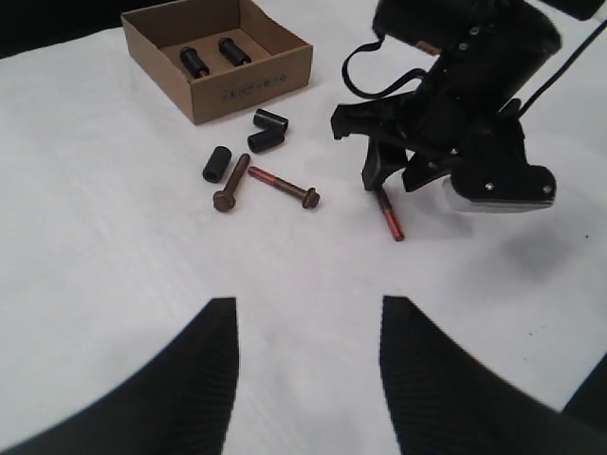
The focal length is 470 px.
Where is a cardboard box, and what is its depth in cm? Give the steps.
Location: (251, 85)
Endpoints: (145, 72), (298, 36)
Apparent size = √((298 − 145)² + (72 − 36)²) = 157 px
Physical size ≈ 16.9 cm
Depth = focal length × physical size / apparent size = 470 × 16.9 / 157 = 50.6 cm
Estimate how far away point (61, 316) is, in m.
0.32
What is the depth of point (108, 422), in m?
0.07
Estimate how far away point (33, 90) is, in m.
0.47
